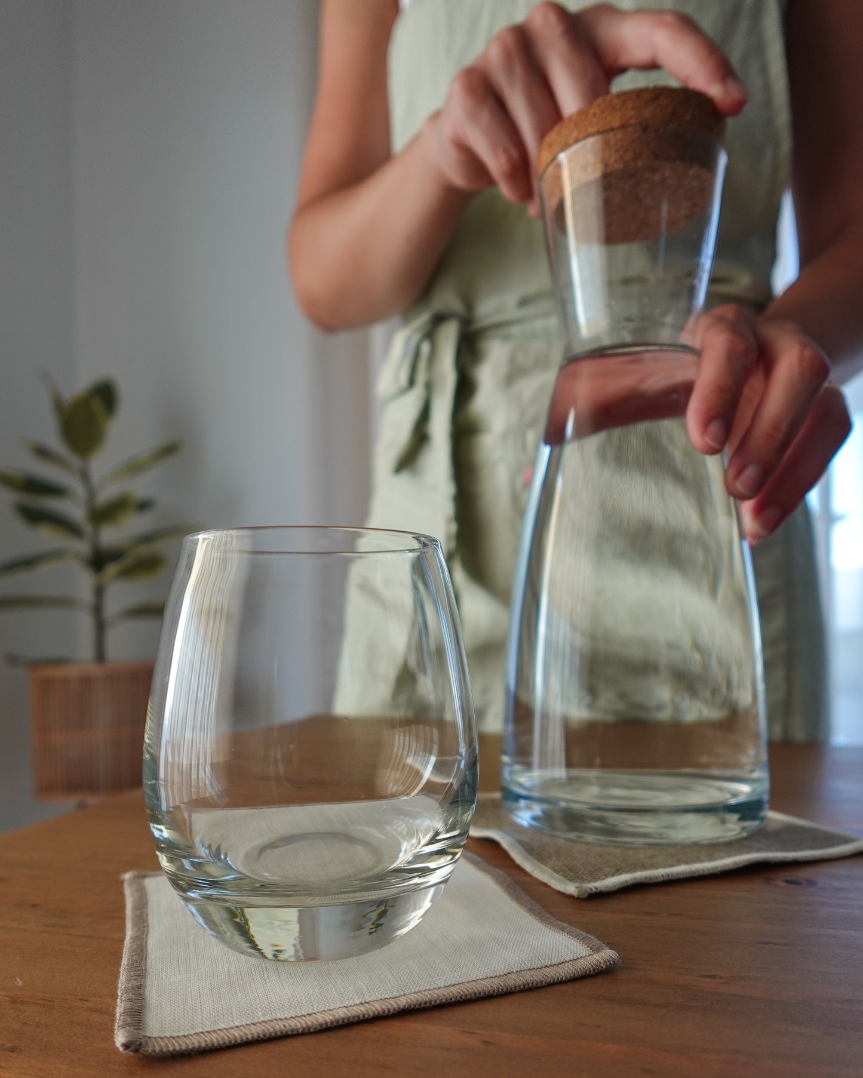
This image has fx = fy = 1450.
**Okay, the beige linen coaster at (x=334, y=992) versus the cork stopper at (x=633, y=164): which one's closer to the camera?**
The beige linen coaster.

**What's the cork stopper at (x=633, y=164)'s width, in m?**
Around 0.067 meters.

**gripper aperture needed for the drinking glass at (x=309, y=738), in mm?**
Around 84 millimeters.

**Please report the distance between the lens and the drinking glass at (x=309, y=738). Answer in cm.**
Around 37.1 centimeters.

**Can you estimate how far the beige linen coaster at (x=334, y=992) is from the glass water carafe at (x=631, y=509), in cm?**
Around 20.2 centimeters.

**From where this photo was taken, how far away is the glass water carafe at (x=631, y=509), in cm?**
Around 49.3 centimeters.

